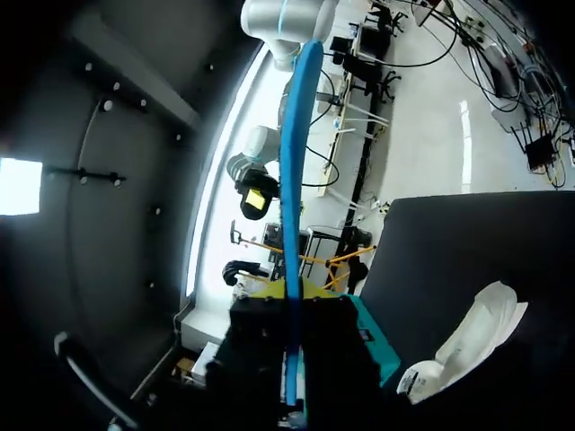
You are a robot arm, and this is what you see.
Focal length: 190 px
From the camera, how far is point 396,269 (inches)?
19.4 inches
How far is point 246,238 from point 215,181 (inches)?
45.7 inches
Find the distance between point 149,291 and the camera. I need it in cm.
251.7 centimetres
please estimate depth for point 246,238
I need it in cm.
323.9 centimetres
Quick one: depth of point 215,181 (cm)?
317.8 centimetres
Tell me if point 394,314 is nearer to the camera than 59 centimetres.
yes
